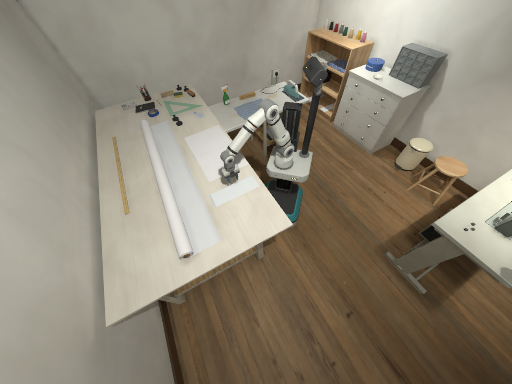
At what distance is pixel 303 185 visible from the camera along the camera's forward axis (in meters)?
2.488

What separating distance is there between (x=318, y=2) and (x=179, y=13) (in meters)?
2.137

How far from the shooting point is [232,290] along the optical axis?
181.7cm

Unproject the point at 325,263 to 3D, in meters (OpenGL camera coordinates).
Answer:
(0.708, -0.728, -1.913)

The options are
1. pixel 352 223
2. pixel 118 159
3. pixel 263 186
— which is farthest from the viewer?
pixel 352 223

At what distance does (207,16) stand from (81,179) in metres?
2.454

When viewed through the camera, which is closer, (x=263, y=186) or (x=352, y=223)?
(x=263, y=186)

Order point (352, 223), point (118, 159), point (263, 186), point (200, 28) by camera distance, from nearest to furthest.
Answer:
point (263, 186)
point (118, 159)
point (352, 223)
point (200, 28)

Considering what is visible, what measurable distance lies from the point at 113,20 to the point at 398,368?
421.7 cm

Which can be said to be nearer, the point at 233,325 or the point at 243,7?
the point at 233,325

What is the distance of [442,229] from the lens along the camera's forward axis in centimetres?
128.3

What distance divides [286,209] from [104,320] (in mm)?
1588

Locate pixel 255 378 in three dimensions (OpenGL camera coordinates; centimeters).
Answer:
(-0.4, -144.7, -145.8)

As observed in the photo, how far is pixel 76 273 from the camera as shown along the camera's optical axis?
100.2 cm

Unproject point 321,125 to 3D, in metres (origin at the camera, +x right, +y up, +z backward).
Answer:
(1.110, 1.127, -3.184)

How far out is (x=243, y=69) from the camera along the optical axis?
3.077 metres

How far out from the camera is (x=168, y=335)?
1560 millimetres

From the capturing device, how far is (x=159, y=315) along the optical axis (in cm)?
160.4

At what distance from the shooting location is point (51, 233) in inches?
38.08

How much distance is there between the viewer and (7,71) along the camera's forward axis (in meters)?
1.190

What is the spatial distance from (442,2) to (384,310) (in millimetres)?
2953

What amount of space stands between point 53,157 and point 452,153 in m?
3.806

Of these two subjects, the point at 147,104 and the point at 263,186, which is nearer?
the point at 263,186
